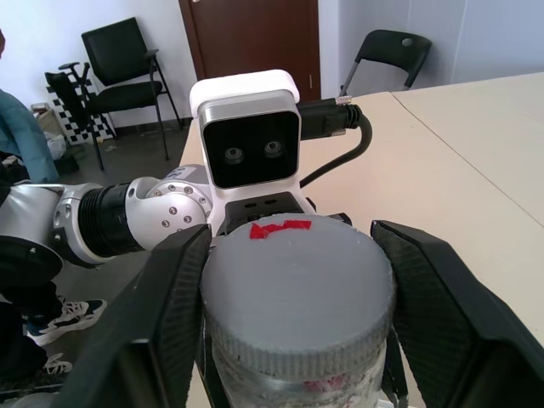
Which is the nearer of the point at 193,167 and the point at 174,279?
the point at 174,279

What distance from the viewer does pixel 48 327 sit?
1.11m

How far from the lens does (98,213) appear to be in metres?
0.24

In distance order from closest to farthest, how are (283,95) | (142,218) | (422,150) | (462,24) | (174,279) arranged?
(174,279)
(283,95)
(142,218)
(422,150)
(462,24)

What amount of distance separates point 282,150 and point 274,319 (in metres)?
0.09

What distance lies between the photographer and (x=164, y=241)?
0.09 m

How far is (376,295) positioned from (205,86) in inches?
4.28

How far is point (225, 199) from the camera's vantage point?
0.17m

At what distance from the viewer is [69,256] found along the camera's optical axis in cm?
24.5

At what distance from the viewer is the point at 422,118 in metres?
0.54

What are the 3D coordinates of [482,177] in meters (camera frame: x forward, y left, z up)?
(0.396, -0.257, 0.029)

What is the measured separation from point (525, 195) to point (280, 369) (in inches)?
15.97

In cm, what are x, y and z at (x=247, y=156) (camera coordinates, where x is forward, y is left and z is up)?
(14.8, 0.8, 2.0)

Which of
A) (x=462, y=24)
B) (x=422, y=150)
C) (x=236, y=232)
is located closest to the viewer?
(x=236, y=232)

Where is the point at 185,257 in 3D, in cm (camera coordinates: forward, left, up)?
(7.8, 1.9, -1.3)

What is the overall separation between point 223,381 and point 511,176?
0.44 m

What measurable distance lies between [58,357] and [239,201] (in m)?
1.23

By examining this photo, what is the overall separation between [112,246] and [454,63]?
1.13m

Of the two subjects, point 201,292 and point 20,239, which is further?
point 20,239

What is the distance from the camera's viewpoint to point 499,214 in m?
0.34

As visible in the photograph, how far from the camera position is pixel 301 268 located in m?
0.08

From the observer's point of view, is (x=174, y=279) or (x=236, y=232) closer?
(x=174, y=279)

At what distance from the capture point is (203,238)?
95mm
